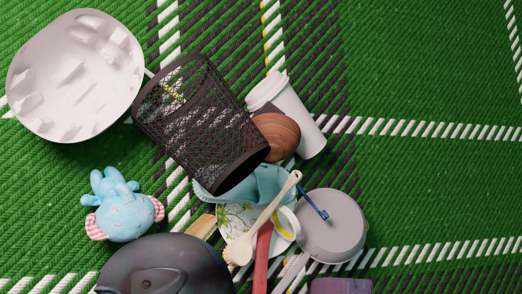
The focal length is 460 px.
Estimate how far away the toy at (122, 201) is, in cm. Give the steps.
Edge pixels: (81, 205), (163, 205)
True size across the view: about 17.6 cm
Size in the image = 163 - 81 = 82 px
Distance from the camera = focal length * true size / size in the image = 460 * 17.6 / 82 = 98.7 cm
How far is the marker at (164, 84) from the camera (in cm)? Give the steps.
Edge pixels: (144, 69), (184, 102)
True size across the view: about 12.7 cm
Size in the image = sqrt((184 - 144)^2 + (102 - 69)^2) = 52 px
Distance from the camera = focal length * true size / size in the image = 460 * 12.7 / 52 = 112.3 cm
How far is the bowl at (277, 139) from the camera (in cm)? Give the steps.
Edge pixels: (267, 112), (280, 161)
True size across the view: about 12.3 cm
Size in the image = sqrt((280 - 267)^2 + (161 - 112)^2) = 51 px
Distance from the camera = focal length * true size / size in the image = 460 * 12.3 / 51 = 110.9 cm
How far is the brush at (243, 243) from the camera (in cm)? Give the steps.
Edge pixels: (302, 173), (225, 261)
True size across the view: about 27.0 cm
Size in the image = sqrt((302 - 225)^2 + (261 - 173)^2) = 117 px
Distance from the camera = focal length * true size / size in the image = 460 * 27.0 / 117 = 106.2 cm
